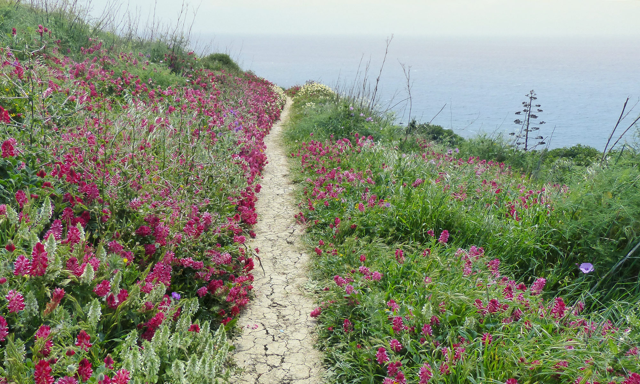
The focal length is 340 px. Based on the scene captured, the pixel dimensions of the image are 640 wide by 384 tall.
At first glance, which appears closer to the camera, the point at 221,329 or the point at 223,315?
the point at 221,329

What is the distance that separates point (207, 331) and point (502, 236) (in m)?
3.42

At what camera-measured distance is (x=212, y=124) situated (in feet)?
21.1

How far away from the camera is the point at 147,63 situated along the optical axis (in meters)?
10.1

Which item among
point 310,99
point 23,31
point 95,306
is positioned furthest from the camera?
point 310,99

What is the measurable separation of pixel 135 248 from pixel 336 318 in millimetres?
1890

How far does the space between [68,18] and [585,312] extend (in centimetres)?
1458

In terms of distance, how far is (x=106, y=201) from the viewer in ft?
9.73

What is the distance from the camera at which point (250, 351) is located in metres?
2.93

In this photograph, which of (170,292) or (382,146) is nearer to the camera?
(170,292)

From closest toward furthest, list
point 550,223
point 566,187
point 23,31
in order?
point 550,223
point 566,187
point 23,31

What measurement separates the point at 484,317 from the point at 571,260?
1.85m

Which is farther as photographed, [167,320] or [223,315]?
[223,315]

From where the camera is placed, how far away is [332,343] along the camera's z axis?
10.1ft

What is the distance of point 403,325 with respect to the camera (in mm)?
2684

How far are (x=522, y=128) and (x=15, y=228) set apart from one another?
16.1 metres

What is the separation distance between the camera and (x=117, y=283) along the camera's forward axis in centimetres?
225

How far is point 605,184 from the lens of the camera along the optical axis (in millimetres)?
3711

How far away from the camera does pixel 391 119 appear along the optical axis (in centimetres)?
1244

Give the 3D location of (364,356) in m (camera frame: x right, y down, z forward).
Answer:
(0.35, 1.29, 2.70)

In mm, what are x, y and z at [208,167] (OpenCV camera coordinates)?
(-1578, -341, 4828)

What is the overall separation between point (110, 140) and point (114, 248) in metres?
1.84

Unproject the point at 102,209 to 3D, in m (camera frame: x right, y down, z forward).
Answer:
(-1.81, 0.15, 2.85)
